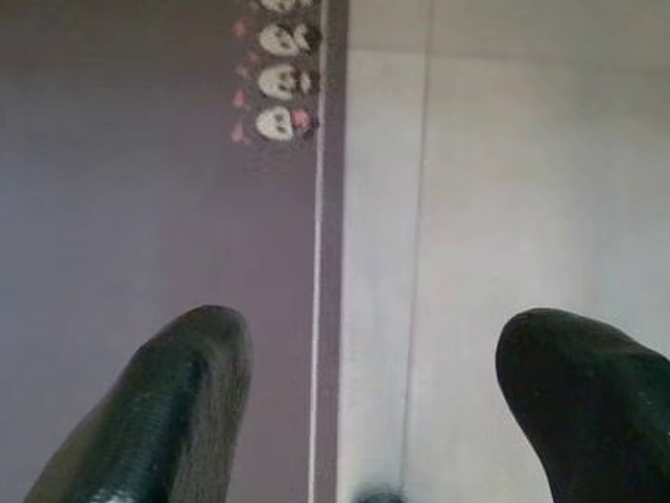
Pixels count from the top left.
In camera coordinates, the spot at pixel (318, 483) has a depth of 0.624m.
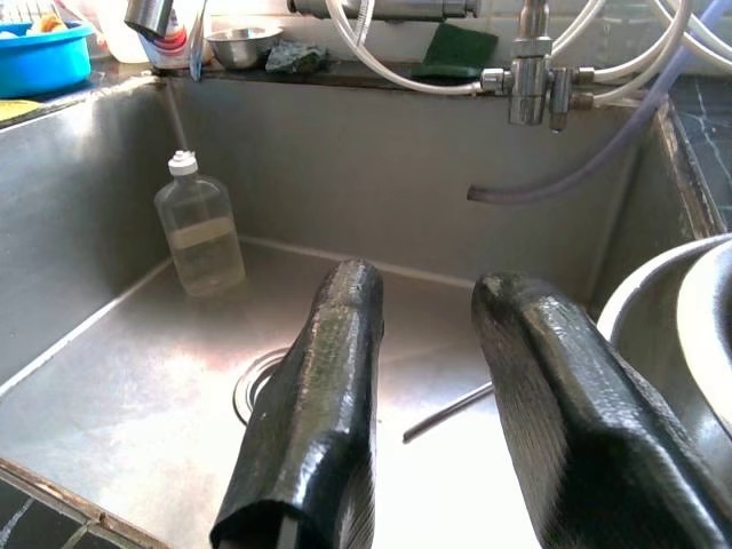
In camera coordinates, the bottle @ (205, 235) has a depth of 0.510m.
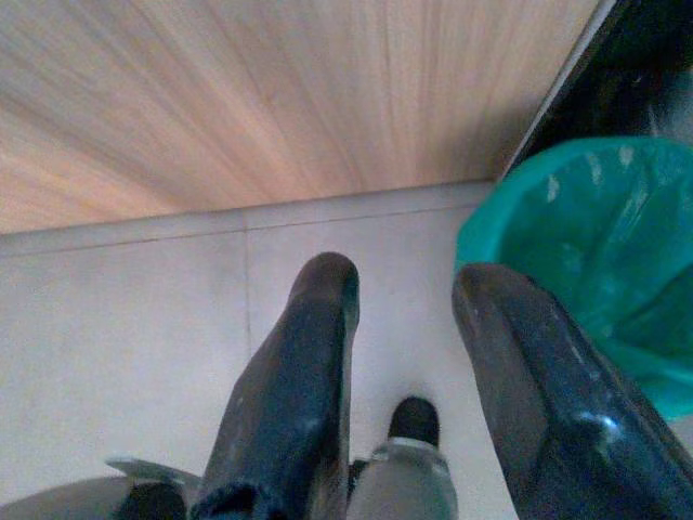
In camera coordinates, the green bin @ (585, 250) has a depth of 0.484m.
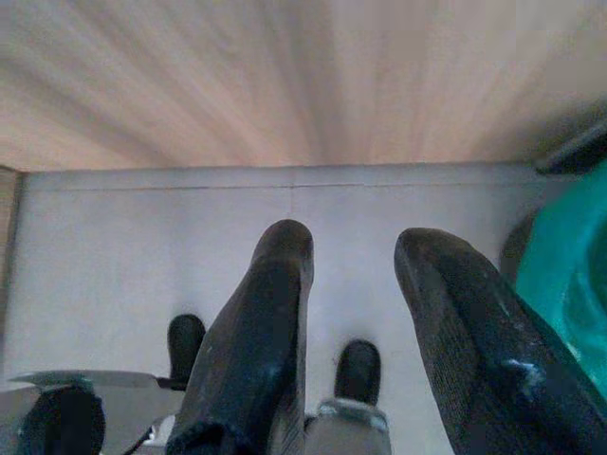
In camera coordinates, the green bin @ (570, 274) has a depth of 0.363m.
